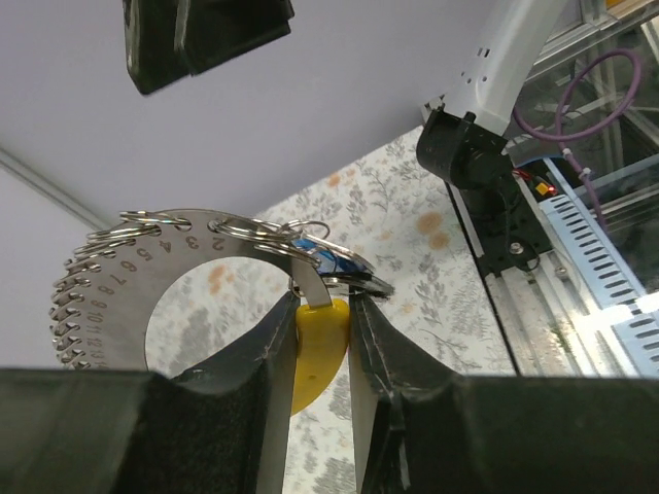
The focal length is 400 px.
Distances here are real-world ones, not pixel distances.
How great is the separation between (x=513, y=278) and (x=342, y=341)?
0.406 metres

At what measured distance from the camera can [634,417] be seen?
32 millimetres

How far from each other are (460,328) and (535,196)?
0.202m

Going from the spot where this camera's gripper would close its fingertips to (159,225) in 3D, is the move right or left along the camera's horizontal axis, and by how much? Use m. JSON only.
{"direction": "left", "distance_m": 0.038}

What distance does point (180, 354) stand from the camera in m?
0.716

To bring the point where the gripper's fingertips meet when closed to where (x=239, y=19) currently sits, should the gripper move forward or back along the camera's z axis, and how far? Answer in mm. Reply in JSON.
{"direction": "forward", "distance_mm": 44}

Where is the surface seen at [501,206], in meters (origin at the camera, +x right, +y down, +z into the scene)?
(0.205, -0.056, 0.482)

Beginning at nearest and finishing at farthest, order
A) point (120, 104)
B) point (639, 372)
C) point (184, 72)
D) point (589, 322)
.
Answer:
1. point (184, 72)
2. point (639, 372)
3. point (589, 322)
4. point (120, 104)

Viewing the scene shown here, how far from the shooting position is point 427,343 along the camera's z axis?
460mm

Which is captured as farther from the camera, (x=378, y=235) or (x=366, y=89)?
(x=366, y=89)

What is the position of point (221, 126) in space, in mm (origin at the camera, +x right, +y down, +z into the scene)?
(-211, -242, 765)

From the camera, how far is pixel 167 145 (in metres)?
0.789

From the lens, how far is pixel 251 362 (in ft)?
0.267

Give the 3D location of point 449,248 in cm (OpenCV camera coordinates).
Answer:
(15.3, -0.5, 52.3)

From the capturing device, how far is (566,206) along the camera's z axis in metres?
0.463

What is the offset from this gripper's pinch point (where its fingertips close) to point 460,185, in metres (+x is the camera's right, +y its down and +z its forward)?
(0.145, -0.092, 0.290)

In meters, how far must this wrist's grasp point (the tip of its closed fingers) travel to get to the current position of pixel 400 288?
0.391

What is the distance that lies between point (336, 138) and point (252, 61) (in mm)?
209

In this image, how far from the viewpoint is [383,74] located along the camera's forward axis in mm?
713

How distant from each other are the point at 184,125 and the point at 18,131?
31.7 cm

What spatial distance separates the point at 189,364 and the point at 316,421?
0.307 metres

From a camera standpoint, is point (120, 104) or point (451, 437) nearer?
point (451, 437)

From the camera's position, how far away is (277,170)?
84.2 centimetres

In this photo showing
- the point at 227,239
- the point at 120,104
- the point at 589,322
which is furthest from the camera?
the point at 120,104

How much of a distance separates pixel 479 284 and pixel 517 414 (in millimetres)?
465

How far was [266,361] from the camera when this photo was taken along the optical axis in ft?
0.268
